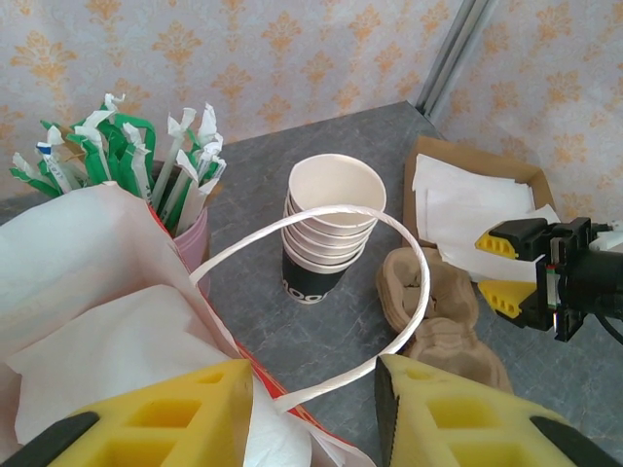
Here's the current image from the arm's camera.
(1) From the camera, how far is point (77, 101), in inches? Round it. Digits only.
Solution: 18
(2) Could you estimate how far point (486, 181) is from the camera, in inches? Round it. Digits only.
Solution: 25
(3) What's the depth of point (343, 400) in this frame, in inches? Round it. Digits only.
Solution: 16
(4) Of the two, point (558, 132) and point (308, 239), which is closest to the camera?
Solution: point (308, 239)
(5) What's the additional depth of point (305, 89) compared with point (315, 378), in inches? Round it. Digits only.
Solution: 8
